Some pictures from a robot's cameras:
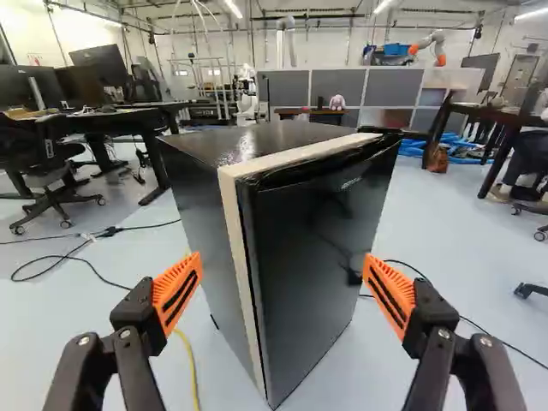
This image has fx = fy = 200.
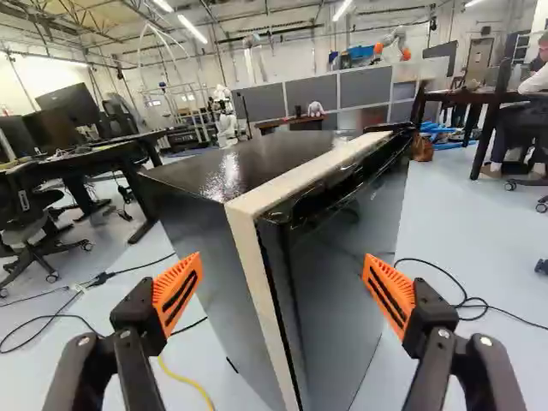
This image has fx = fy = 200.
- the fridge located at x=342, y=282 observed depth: 33.0 centimetres
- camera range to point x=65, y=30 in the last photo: 430.7 centimetres
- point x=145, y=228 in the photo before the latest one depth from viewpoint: 155.0 centimetres
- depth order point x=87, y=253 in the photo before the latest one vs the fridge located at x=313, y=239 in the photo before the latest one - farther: Point x=87, y=253 in the photo before the latest one
